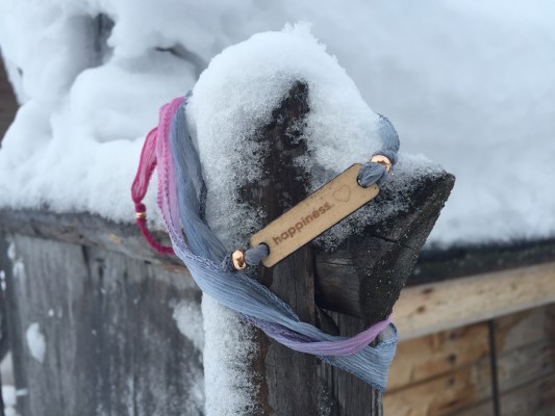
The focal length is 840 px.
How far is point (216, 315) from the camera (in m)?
0.277
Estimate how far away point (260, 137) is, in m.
0.260
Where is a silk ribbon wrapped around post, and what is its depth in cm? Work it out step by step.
Pixel: (215, 254)
Edges: (144, 150), (385, 379)
Size in pixels = sqrt((385 - 144)**2 + (379 - 150)**2) = 332 px
Physical size ~ 10.5 cm
Distance from the camera = focal length * physical size / size in pixels = 840 * 10.5 / 332 = 26.6 cm
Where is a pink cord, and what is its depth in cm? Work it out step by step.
Pixel: (143, 188)
Edges: (148, 133), (154, 250)
Size in pixels = sqrt((154 - 148)**2 + (250 - 133)**2) = 117 px
Physical size ~ 4.5 cm
Distance from the camera = focal length * physical size / size in pixels = 840 * 4.5 / 117 = 32.3 cm
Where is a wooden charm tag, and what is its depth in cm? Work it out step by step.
Pixel: (313, 215)
Edges: (262, 260), (375, 184)
Size in pixels = sqrt((375 - 262)**2 + (260 - 184)**2) = 136 px
Physical size ~ 4.0 cm
Distance from the camera = focal length * physical size / size in pixels = 840 * 4.0 / 136 = 24.7 cm
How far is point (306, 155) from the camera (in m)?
0.259
